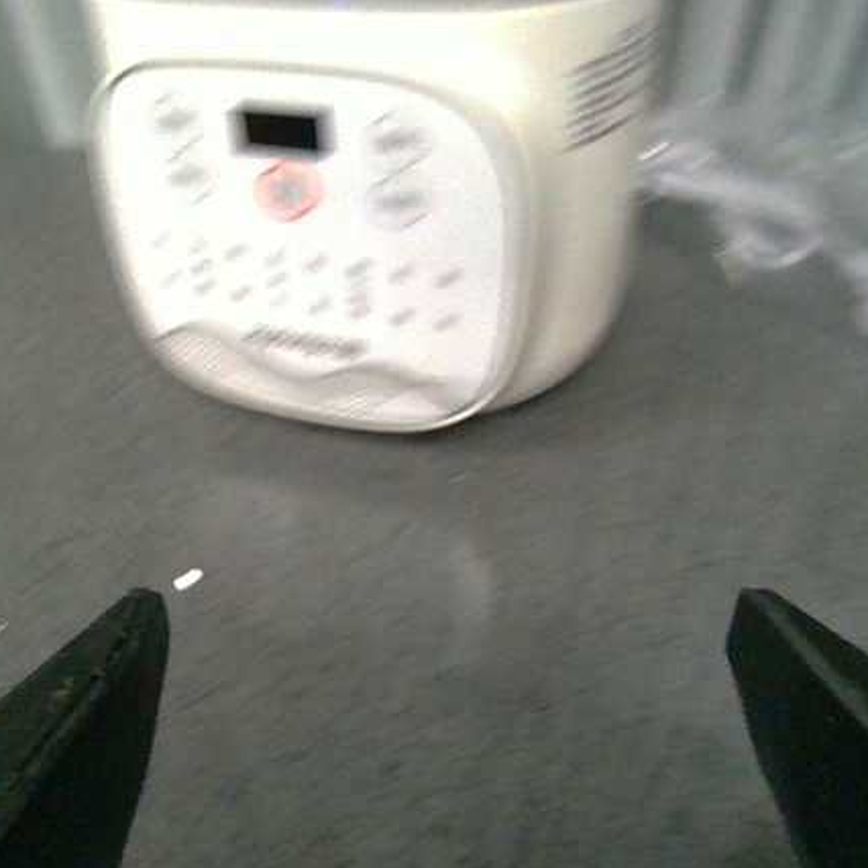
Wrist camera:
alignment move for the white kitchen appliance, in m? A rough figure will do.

Left 0.01 m, then up 0.03 m

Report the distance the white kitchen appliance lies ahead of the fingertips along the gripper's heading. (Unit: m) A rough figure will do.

About 0.16 m

